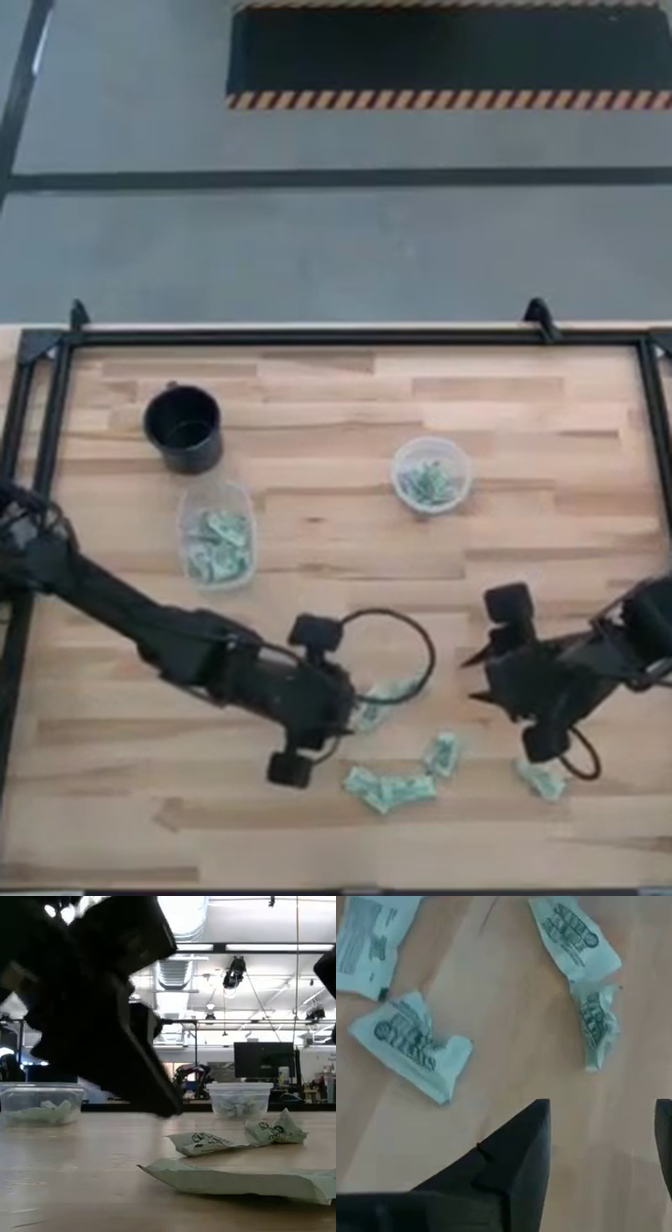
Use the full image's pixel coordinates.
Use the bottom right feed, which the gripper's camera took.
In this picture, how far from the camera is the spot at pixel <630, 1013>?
Approximately 0.189 m
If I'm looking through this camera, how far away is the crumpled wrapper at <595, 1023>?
Approximately 0.178 m
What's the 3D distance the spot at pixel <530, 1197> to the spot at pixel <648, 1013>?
Approximately 0.143 m
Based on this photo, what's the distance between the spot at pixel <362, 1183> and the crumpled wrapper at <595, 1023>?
Approximately 0.120 m
